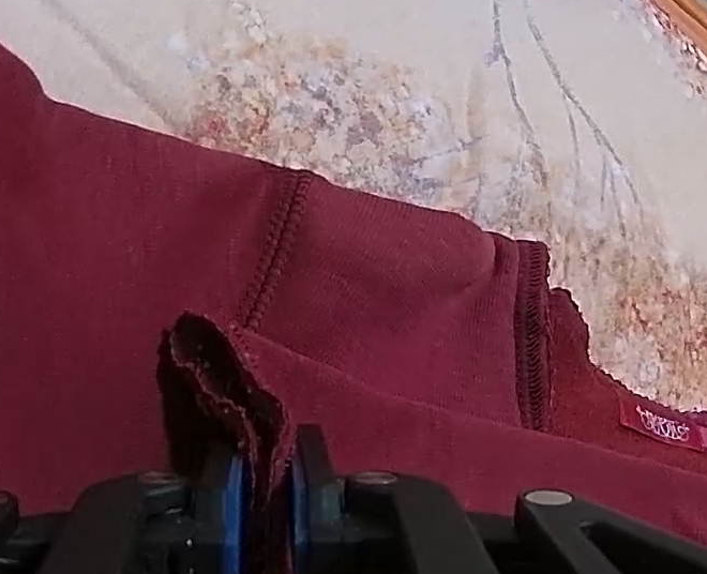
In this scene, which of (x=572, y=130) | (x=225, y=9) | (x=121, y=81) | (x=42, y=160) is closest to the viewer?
(x=42, y=160)

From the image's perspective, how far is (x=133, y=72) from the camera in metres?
0.183

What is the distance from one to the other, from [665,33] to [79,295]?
39.1 cm

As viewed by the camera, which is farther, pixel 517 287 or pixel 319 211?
pixel 517 287

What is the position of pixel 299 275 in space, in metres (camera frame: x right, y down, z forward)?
(-0.013, -0.003, 0.186)

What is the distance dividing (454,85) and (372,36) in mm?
37

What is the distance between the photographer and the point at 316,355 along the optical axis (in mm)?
181

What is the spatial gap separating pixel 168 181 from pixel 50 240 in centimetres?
3.6

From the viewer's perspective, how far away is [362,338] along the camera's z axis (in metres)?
0.192

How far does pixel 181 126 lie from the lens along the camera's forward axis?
0.611ft

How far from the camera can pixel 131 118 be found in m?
0.176

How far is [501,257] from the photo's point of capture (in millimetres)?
238

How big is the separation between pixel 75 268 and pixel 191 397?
3.4cm

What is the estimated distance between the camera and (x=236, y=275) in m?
0.175

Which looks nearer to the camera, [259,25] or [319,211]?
[319,211]

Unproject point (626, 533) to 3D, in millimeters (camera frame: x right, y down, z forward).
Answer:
(33, 29, 87)

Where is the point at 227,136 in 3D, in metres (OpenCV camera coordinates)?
(-0.031, -0.038, 0.195)

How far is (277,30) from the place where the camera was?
0.229 meters

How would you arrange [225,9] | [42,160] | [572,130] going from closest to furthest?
[42,160] < [225,9] < [572,130]

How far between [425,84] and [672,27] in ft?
0.810

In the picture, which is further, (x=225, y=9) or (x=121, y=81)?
(x=225, y=9)

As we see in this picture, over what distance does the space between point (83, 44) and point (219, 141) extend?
4.2 cm

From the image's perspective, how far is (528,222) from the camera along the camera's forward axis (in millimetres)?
263
